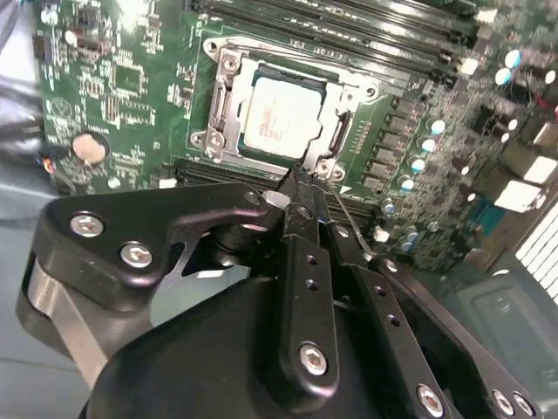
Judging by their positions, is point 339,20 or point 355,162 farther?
point 355,162

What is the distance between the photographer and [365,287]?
0.299 feet

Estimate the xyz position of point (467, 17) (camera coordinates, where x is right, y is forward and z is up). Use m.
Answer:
(0.098, 0.175, 0.097)

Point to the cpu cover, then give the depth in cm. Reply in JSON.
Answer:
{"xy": [224, 99], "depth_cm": 20.0}

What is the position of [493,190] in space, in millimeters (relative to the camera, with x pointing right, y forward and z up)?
(133, 212, 11)

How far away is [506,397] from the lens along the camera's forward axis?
0.261 ft

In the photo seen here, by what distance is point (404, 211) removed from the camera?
9.62 inches

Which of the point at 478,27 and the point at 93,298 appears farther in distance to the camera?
the point at 478,27

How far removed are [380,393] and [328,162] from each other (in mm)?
165

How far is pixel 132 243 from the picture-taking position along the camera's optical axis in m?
0.071

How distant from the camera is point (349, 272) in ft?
0.328

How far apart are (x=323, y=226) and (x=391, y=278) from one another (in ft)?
0.105

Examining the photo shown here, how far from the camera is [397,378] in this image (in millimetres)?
67

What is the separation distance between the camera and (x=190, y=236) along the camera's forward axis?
92mm

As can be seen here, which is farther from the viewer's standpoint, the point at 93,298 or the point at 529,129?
the point at 529,129

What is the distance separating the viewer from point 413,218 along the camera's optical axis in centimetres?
24.8

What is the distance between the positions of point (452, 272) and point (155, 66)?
25.1 cm

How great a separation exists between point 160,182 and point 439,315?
173 millimetres
